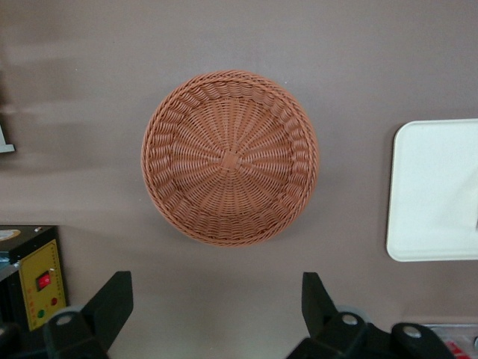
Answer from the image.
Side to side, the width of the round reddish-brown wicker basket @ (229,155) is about 28.9 cm.
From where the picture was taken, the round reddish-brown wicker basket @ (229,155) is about 51.7 cm away.
